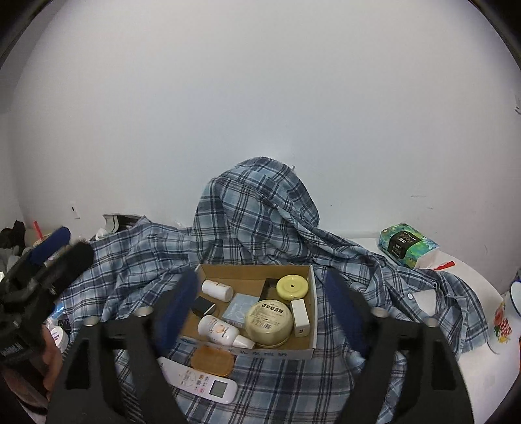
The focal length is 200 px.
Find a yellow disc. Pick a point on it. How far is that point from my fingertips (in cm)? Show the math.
Where the fingertips would meet: pixel (261, 273), depth ≈ 12.9 cm
Yellow disc: pixel (292, 287), depth ≈ 33.9 cm
Ahead = object depth - fingertip depth = 33.9 - 12.9 = 21.0 cm
Right of the fingertips ≈ 5.7 cm
Down from the fingertips ≈ 8.8 cm
Total distance = √(ahead² + right² + down²) = √(21.0² + 5.7² + 8.8²) = 23.5 cm
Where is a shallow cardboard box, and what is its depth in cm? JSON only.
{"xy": [246, 279], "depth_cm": 41.1}
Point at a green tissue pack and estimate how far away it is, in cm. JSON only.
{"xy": [404, 243], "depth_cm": 35.8}
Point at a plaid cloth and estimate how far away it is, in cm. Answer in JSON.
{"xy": [257, 214], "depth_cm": 36.2}
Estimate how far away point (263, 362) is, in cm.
24.0
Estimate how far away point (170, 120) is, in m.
0.452
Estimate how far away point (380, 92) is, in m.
0.337
